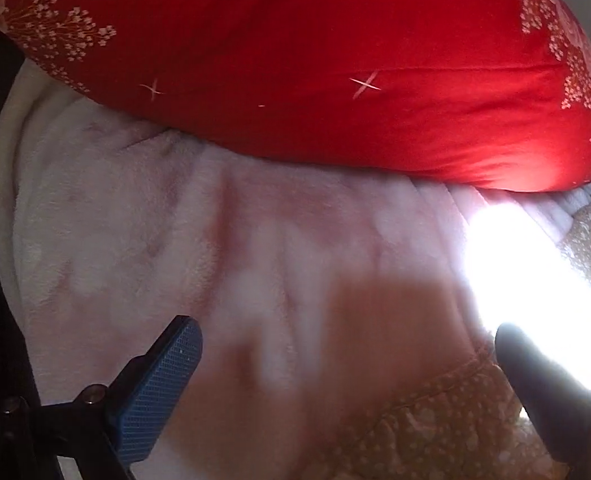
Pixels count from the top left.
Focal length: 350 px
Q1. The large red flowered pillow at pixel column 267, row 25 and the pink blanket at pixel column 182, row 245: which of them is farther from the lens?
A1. the pink blanket

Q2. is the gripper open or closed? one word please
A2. open

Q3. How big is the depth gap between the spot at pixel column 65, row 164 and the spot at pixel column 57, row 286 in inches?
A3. 1.7 inches

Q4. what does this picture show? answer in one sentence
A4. an open gripper is over a soft pink blanket, with a red cushion-like thing with white markings at the top, a patterned brown fabric at the bottom and a bright patch of light on the right.

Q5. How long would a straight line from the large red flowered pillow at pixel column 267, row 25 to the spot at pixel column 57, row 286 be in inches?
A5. 6.7 inches

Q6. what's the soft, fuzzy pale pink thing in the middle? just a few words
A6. a plush blanket

